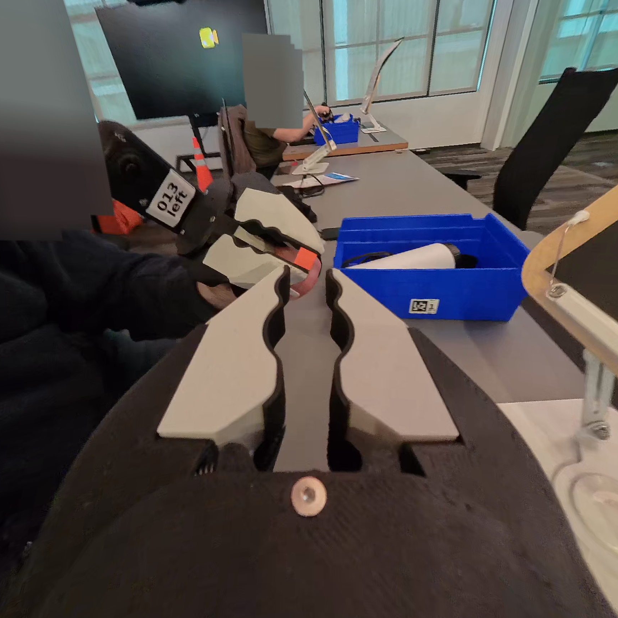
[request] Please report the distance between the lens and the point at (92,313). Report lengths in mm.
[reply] Approximately 388 mm.
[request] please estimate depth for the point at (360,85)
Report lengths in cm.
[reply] Approximately 420.9 cm.
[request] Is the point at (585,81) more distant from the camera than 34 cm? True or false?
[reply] True.
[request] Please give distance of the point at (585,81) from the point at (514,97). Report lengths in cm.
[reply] Approximately 439.0 cm.
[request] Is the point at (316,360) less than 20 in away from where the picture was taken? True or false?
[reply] True.
